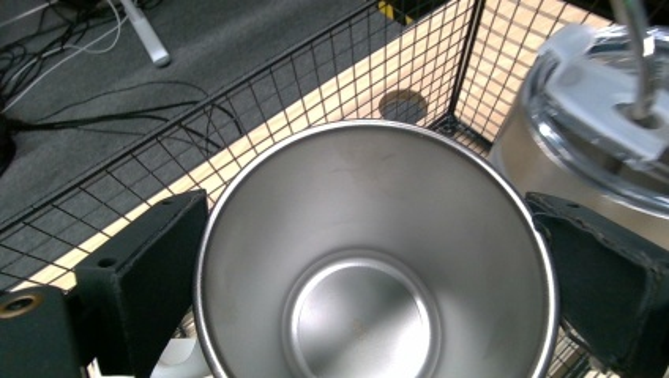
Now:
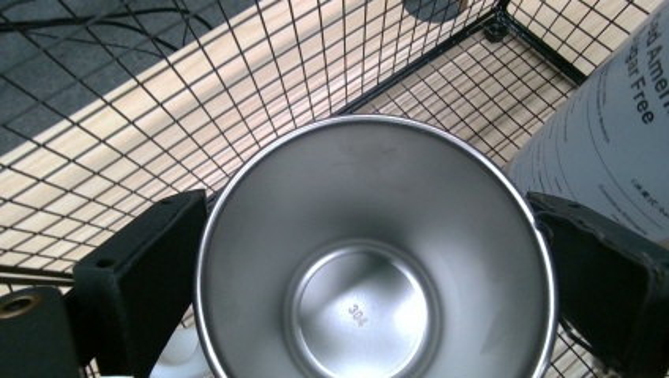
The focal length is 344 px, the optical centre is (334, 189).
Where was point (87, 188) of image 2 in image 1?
hidden
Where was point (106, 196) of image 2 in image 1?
hidden
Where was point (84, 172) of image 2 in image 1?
hidden
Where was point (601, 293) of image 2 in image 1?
on the gripper
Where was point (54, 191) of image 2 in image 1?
hidden
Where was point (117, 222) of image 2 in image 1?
hidden
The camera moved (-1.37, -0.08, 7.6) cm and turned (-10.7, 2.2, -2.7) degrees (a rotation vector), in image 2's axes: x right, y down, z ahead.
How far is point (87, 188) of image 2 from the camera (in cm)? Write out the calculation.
Same point in image 1: hidden, so can't triangulate
Depth ~ 22.2 cm
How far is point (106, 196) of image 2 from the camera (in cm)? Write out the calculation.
Same point in image 1: hidden, so can't triangulate
Depth ~ 21.9 cm
